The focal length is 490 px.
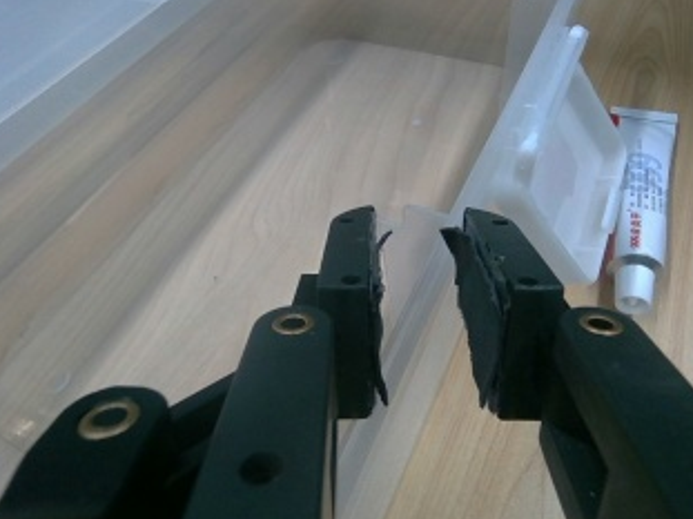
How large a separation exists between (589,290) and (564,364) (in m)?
0.152

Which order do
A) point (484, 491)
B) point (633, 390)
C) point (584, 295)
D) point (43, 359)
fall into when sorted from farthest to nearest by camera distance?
point (43, 359)
point (584, 295)
point (484, 491)
point (633, 390)

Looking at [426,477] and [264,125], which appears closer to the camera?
[426,477]

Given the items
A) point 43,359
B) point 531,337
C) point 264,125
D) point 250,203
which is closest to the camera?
point 531,337

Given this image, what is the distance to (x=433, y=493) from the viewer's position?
0.168 m

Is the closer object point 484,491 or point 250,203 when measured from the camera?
point 484,491

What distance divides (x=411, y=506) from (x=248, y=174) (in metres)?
0.190

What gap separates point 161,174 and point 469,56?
0.212 m

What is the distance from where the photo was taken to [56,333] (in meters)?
0.231

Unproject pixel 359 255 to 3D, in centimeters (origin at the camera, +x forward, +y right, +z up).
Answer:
(9.5, 0.3, 0.1)

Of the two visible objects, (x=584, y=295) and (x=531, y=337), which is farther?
(x=584, y=295)

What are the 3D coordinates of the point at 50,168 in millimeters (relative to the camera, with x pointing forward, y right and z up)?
(304, -177, 55)

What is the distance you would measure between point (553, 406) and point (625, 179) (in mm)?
180

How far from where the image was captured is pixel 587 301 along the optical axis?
202mm

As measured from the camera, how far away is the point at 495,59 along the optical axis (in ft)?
1.040

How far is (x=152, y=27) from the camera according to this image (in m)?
0.380

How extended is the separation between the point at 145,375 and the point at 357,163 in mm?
150

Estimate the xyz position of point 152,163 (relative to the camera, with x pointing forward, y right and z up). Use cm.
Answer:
(29.4, -11.3, 5.7)

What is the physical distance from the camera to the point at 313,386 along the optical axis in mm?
65

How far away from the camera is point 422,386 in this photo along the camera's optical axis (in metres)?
0.191

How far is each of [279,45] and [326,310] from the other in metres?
0.321

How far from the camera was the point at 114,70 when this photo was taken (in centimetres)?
35.7

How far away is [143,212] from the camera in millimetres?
271
